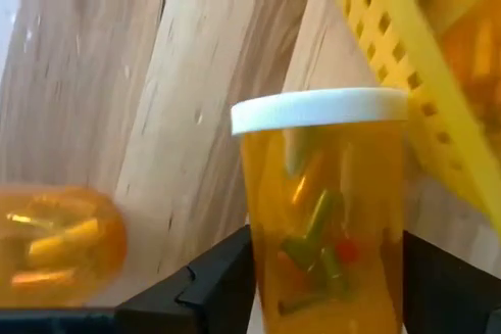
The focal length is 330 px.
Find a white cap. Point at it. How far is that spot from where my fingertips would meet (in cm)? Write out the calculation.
Where the fingertips would meet: pixel (326, 244), depth ~ 11.0 cm
White cap: pixel (345, 105), depth ~ 6.8 cm
Ahead = object depth - fingertip depth = 6.8 - 11.0 = -4.2 cm
Right of the fingertips ~ 0.0 cm
Down from the fingertips ~ -3.6 cm
Straight-line distance = sqrt(ahead**2 + right**2 + down**2) = sqrt((-4.2)**2 + 0.0**2 + (-3.6)**2) = 5.5 cm
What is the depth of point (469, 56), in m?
0.11
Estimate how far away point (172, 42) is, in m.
0.11
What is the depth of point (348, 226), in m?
0.08
